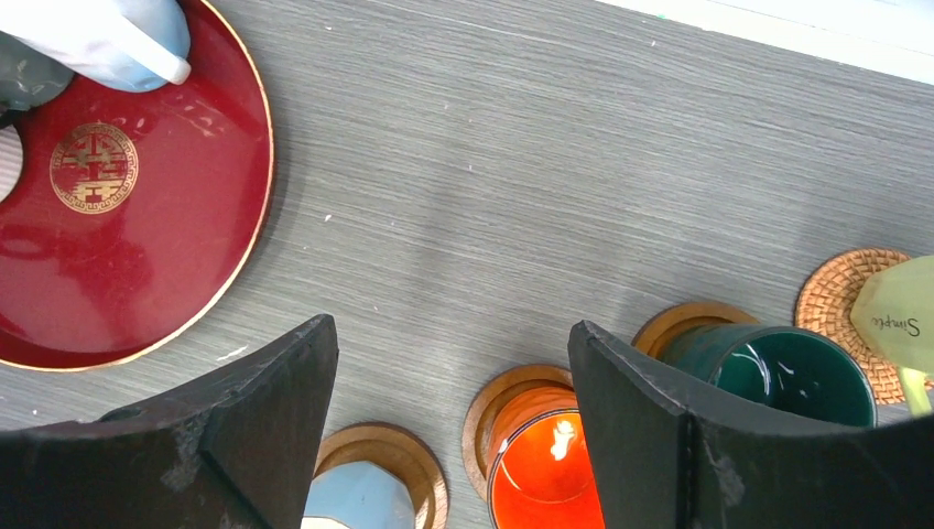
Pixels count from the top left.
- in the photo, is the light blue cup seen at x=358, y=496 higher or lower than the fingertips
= lower
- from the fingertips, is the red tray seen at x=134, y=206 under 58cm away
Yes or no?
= yes
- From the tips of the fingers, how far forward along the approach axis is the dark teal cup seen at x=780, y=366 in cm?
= 6.4
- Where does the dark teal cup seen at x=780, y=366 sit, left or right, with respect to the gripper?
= right
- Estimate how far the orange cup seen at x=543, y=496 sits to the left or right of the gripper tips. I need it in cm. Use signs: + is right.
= +5.8
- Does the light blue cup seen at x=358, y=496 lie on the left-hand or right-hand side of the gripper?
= left
